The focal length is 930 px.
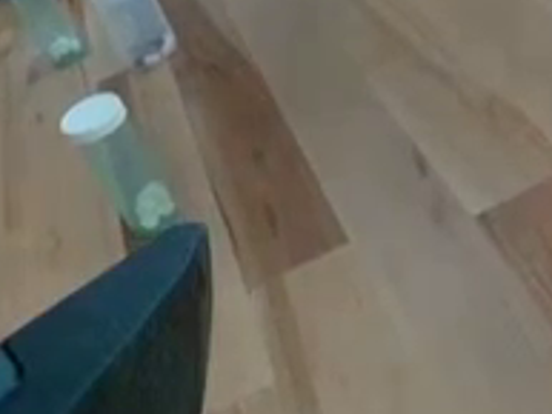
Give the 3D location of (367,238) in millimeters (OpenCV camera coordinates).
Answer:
(36, 12, 362)

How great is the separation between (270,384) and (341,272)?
0.05 metres

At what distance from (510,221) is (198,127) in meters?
0.18

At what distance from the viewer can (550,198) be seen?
1.118 ft

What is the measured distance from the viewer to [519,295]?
0.31 m

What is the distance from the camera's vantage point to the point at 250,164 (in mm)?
428

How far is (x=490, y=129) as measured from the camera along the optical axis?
38.2cm

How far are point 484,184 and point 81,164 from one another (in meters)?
0.22

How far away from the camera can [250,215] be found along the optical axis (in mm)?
398

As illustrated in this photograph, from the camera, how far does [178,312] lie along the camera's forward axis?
91mm

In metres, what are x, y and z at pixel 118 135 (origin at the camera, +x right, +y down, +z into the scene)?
(-0.063, -0.030, 0.383)

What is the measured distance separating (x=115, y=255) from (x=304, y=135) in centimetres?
10.0

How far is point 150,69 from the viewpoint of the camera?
21.14 inches

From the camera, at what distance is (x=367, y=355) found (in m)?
0.32

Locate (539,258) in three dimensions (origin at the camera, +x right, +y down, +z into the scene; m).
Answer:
(0.092, 0.018, 0.320)

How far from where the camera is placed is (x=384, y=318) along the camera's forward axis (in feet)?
1.07

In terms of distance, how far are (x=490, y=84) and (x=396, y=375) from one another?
0.513ft

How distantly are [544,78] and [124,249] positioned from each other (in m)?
0.20
